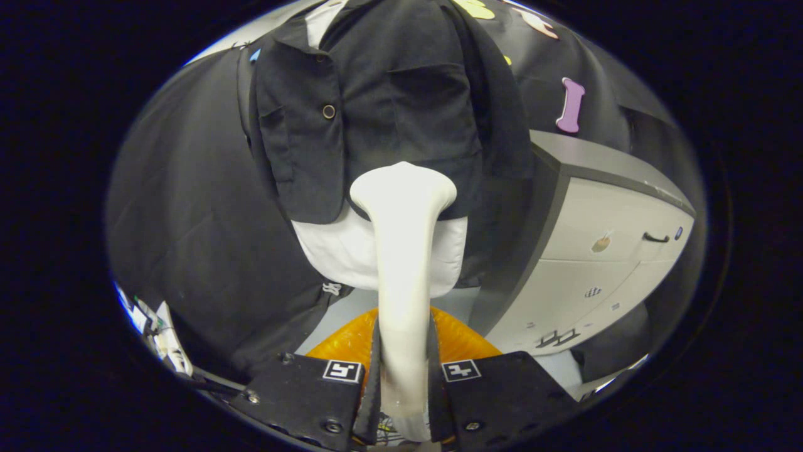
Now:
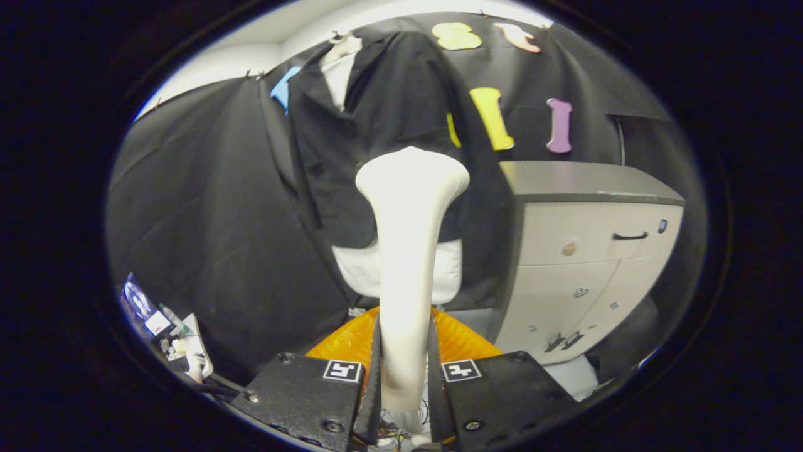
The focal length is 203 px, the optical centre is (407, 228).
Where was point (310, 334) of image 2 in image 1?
[282, 314]
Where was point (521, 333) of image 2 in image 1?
[517, 329]
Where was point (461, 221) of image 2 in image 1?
[471, 192]
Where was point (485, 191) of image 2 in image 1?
[509, 154]
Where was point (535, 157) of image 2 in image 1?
[541, 131]
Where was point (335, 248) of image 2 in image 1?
[294, 223]
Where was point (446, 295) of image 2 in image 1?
[442, 289]
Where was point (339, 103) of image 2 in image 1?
[315, 42]
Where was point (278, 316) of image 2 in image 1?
[248, 297]
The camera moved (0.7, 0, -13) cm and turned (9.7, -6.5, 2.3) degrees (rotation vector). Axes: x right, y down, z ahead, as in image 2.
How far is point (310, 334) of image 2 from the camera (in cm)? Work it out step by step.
Same point in image 1: (282, 314)
Lens distortion: too large to triangulate
Depth by eye ≈ 113.6 cm
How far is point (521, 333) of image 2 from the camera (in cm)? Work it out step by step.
Same point in image 1: (517, 329)
Lens distortion: too large to triangulate
Depth by eye ≈ 45.2 cm
